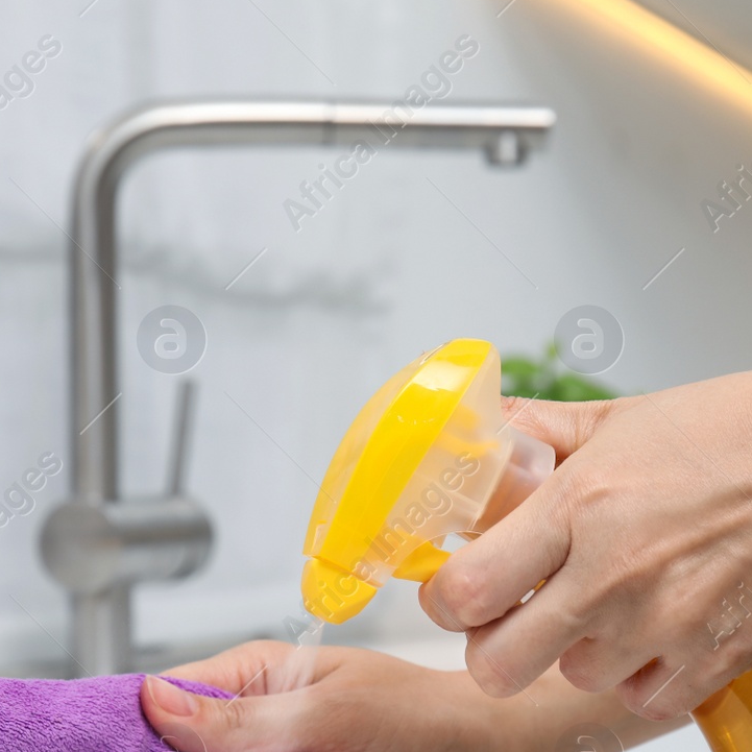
Which is at less depth: the yellow spray nozzle @ (408, 477) or the stainless steel faucet @ (179, 522)?
Answer:
the yellow spray nozzle
How far do you reckon the stainless steel faucet @ (179, 522) is from the yellow spray nozzle @ (408, 477)? No need to be exact. Say it as you would aloud.
Answer:
nineteen inches
Is the width of the yellow spray nozzle @ (408, 477) above 0.75 inches?
Answer:
yes
Let me know the length of the yellow spray nozzle @ (408, 477). No need to be exact. Say it as you would aloud.
Answer:
three inches
